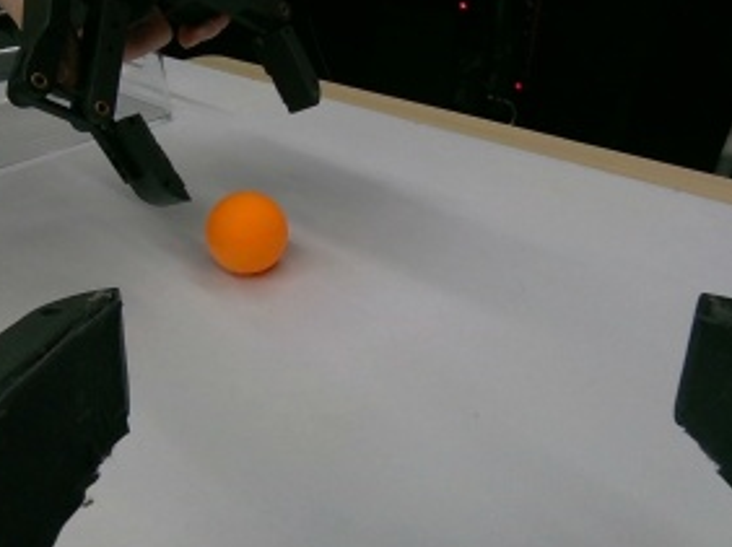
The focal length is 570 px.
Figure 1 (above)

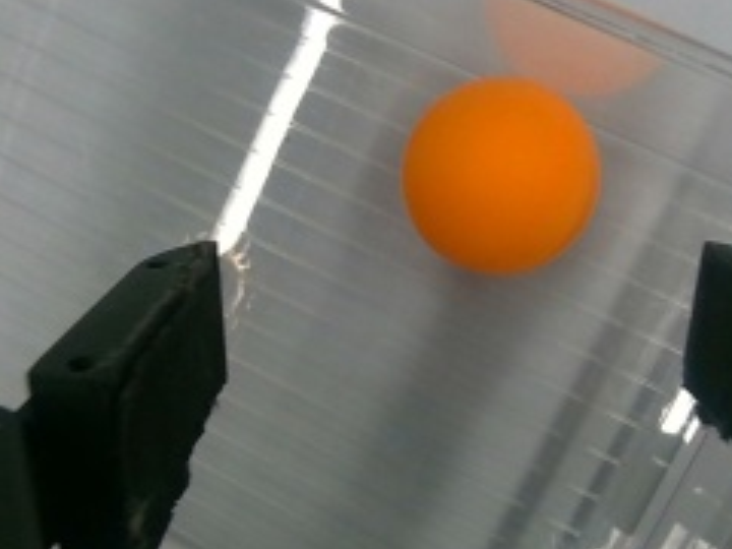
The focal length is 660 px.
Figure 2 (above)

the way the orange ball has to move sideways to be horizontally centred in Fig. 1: right.
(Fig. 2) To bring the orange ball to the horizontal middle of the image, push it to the left.
